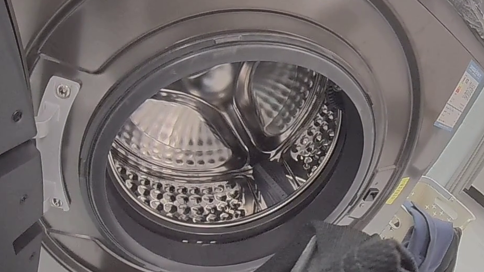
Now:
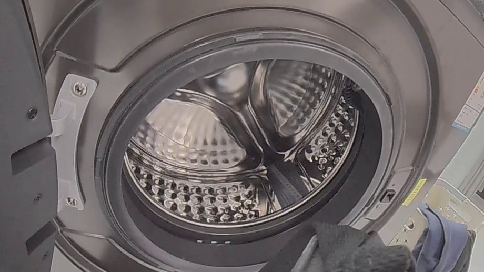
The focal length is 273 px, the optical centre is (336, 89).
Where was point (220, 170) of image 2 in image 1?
[206, 170]
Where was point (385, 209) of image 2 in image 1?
[369, 208]
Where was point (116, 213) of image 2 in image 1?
[101, 214]
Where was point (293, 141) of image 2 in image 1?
[279, 141]
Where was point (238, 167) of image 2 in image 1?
[224, 166]
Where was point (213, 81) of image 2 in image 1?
[198, 81]
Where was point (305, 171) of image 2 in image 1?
[291, 170]
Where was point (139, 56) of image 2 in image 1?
[121, 58]
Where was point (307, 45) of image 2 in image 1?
[287, 47]
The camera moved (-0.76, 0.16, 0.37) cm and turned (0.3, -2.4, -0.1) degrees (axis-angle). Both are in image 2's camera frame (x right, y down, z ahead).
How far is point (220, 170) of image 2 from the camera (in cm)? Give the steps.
In image 1: (206, 170)
Lens distortion: too large to triangulate
Estimated depth: about 55.7 cm
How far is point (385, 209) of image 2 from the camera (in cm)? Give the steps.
In image 1: (369, 208)
Lens distortion: too large to triangulate
Estimated depth: about 39.2 cm
